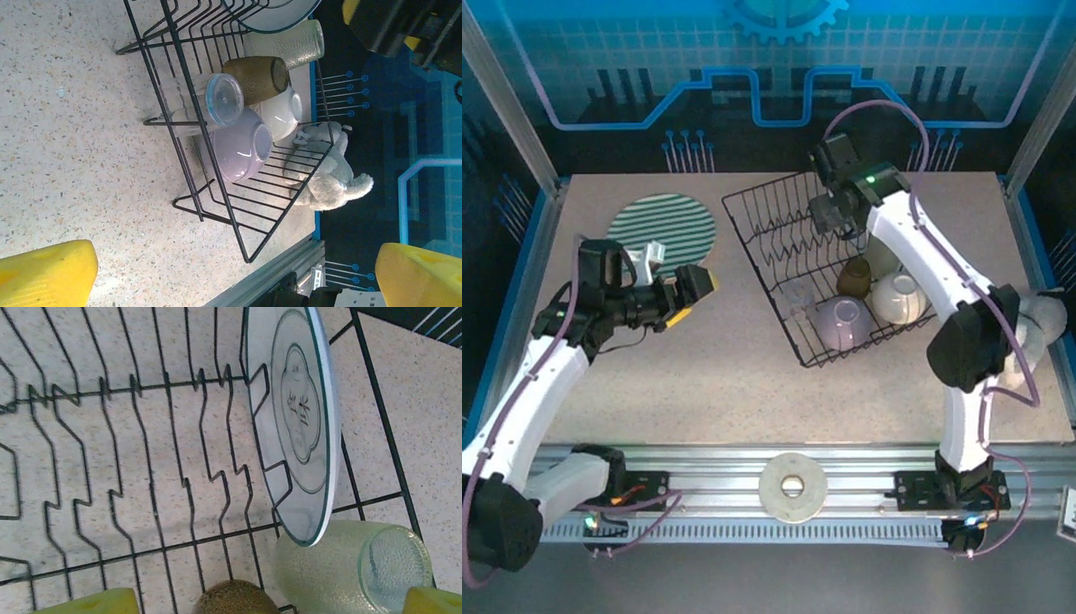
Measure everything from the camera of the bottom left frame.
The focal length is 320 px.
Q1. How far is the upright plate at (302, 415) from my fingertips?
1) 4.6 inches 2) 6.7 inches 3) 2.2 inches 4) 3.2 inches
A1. 2

